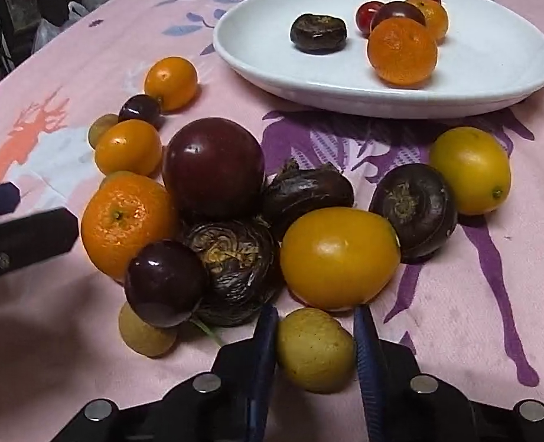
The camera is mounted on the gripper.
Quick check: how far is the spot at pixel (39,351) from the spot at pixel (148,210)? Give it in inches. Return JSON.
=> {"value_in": 3.5}
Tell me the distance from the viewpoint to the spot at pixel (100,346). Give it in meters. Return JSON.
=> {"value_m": 0.136}
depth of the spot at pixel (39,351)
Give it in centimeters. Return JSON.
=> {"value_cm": 13.7}
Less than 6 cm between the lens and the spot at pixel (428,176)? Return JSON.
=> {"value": false}
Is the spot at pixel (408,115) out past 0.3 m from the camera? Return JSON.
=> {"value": false}
